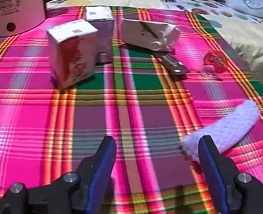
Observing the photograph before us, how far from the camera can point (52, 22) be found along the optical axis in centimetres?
36.2

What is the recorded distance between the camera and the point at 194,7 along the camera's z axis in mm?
776

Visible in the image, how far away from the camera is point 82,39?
0.20 m

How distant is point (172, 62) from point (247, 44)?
50.5cm

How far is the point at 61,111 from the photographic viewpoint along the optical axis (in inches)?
8.28

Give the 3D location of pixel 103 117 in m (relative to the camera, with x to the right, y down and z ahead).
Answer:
(-0.031, 0.012, 0.210)

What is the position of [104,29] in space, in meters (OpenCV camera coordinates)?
(-0.037, -0.099, 0.234)

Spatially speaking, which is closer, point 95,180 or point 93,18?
point 95,180

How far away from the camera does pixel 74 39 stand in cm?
19.4

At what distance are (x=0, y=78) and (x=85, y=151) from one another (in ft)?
0.58

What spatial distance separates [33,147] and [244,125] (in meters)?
0.22

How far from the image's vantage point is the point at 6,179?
14.6cm

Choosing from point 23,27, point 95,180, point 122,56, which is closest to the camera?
point 95,180

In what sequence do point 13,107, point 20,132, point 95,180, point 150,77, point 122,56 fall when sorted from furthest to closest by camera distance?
point 122,56 → point 150,77 → point 13,107 → point 20,132 → point 95,180

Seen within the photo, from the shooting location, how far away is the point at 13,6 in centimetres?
28.2

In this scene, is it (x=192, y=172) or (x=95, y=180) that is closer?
(x=95, y=180)

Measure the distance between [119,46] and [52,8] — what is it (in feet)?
0.82

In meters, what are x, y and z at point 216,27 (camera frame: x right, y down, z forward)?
(0.314, -0.295, 0.630)

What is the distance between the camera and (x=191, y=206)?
14.7cm

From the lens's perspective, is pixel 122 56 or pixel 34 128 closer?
pixel 34 128

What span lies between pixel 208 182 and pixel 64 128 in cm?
15.3

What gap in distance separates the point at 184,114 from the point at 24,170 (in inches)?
7.26

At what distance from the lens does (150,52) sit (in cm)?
30.8
